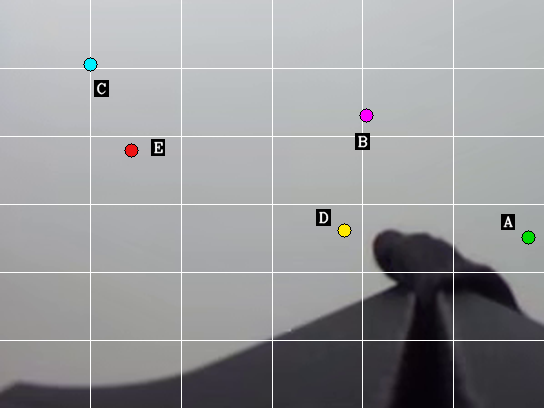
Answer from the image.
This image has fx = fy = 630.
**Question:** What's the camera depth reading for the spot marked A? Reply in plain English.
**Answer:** Its depth is about 46 centimeters.

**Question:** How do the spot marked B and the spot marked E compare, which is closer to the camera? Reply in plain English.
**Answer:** I'd say the spot marked B.

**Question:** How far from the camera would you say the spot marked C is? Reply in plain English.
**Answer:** Estimated at 62 centimeters.

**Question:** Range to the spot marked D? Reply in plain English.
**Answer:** The spot marked D sits about 51 centimeters away.

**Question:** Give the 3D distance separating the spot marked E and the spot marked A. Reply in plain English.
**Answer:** Approximately 37 centimeters.

